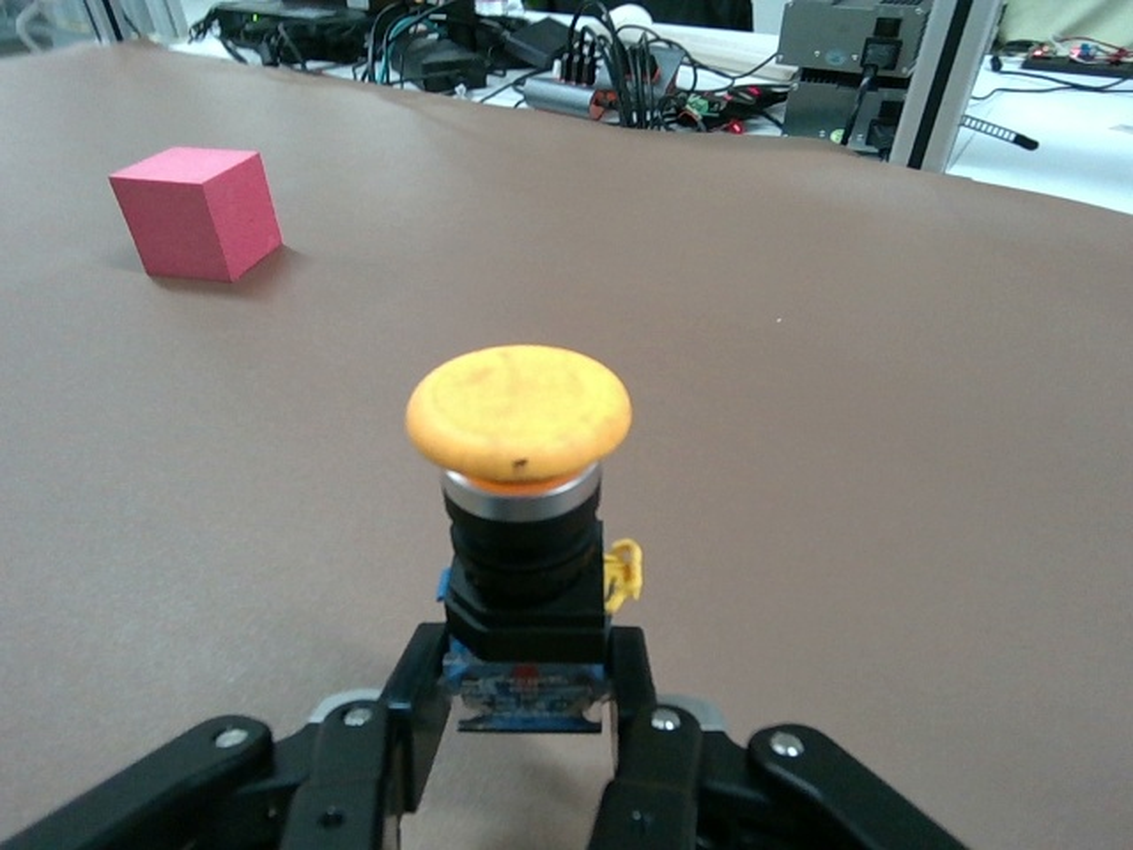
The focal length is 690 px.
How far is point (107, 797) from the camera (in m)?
0.10
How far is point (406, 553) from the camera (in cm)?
24.1
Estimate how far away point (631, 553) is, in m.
0.14
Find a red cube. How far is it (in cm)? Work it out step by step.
Pixel: (199, 211)
Opposite edges: (133, 238), (267, 193)
Apparent size = √((267 − 133)² + (238 − 193)²) = 141 px
Real size ≈ 8.0 cm
Distance = focal length × real size / apparent size = 690 × 8.0 / 141 = 39.1 cm
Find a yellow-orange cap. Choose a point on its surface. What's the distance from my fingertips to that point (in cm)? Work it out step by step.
Where the fingertips would meet: pixel (529, 692), depth ≈ 16.4 cm
Yellow-orange cap: pixel (508, 415), depth ≈ 10.9 cm
Ahead = object depth − fingertip depth = 10.9 − 16.4 = -5.5 cm
Right of the fingertips ≈ 0.0 cm
Down from the fingertips ≈ -6.5 cm
Total distance = √(ahead² + right² + down²) = √((-5.5)² + 0.0² + (-6.5)²) = 8.5 cm
